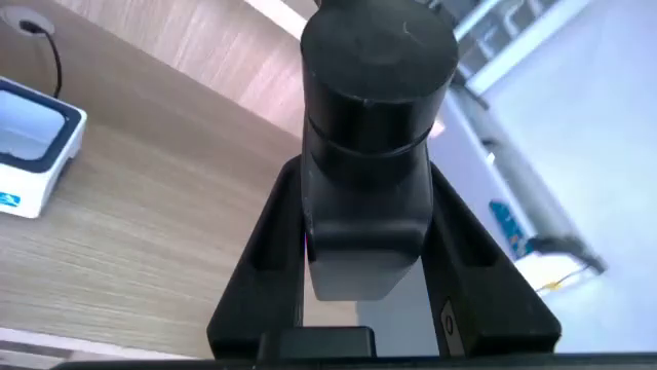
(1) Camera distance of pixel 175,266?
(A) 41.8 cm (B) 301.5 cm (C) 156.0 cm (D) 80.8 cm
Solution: A
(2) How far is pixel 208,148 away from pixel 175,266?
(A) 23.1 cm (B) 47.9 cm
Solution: A
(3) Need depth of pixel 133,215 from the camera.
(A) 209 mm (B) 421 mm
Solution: B
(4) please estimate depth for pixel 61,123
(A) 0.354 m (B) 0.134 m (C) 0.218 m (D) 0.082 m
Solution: A
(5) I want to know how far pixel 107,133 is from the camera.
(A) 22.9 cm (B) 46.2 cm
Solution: B
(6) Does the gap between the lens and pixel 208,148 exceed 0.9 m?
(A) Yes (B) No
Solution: B
